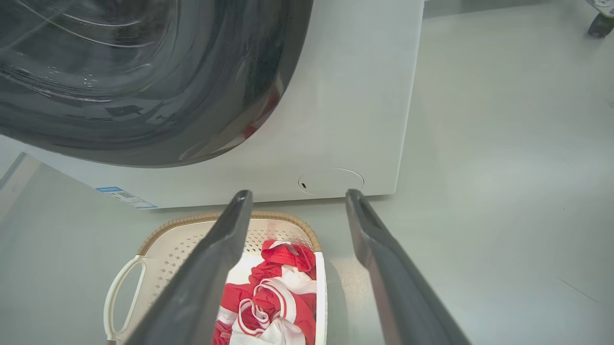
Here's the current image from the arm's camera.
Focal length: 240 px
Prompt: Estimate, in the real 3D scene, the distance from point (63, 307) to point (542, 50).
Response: 134.8 centimetres

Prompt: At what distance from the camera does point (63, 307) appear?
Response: 53.8 centimetres

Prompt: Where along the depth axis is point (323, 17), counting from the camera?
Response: 20.8 centimetres

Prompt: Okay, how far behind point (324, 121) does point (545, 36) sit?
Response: 26.1 centimetres

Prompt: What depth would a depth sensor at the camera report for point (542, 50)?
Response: 55.7 centimetres

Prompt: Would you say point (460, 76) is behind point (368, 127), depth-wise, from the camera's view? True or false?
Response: true

